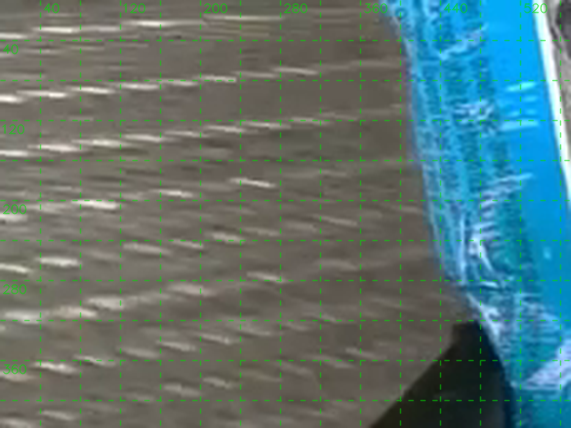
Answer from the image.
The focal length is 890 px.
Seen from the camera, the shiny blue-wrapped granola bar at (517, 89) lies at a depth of 76 millimeters.
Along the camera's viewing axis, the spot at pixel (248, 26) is 120 millimeters out.
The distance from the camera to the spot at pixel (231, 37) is 120 millimeters.
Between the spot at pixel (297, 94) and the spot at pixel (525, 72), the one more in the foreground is the spot at pixel (525, 72).
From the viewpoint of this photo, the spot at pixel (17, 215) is 121 millimeters away.
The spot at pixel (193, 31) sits 120 millimeters from the camera.
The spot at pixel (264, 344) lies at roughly 131 millimeters from the camera.
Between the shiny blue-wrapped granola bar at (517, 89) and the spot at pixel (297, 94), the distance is 51 millimeters.
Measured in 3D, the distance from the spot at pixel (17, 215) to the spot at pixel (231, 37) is 35 millimeters.
